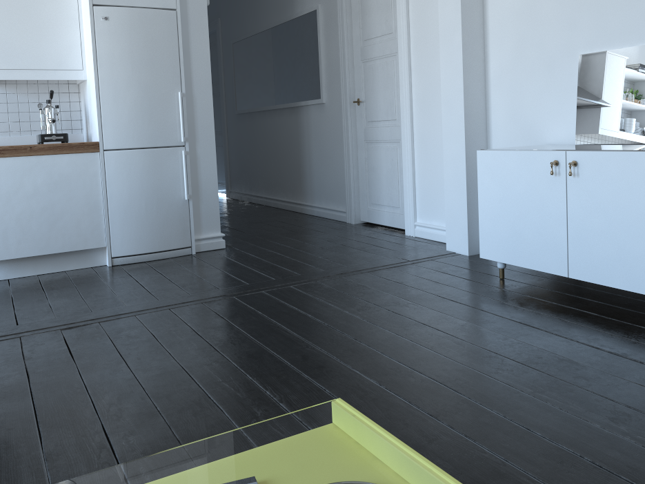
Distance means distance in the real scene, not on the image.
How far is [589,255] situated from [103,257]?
3.19 meters

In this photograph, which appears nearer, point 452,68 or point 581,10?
point 581,10

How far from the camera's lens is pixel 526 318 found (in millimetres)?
2768

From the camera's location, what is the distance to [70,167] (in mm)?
4110

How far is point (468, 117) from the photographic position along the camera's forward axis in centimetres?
393

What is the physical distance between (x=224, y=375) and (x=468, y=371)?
2.91 ft

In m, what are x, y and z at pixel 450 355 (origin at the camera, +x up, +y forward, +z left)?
(-0.43, 2.39, -0.49)

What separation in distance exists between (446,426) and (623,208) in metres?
1.40

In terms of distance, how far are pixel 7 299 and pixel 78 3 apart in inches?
84.8

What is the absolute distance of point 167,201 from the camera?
4.44 m

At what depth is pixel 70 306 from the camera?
3349 mm

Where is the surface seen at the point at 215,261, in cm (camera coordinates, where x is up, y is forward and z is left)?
(-13, 433, 75)

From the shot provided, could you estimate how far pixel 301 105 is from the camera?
20.7ft

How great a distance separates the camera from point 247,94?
7.47 m

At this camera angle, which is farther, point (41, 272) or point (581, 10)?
point (41, 272)

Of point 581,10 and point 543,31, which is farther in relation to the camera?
point 543,31

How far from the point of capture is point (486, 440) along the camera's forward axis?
5.79ft

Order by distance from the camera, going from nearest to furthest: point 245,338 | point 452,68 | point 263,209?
point 245,338 < point 452,68 < point 263,209

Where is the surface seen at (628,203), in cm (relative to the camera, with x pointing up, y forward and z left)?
(17, 261, -132)

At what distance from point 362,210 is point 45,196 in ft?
8.91

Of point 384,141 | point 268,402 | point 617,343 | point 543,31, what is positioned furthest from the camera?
point 384,141

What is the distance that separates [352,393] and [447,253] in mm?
2234

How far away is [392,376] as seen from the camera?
87.5 inches
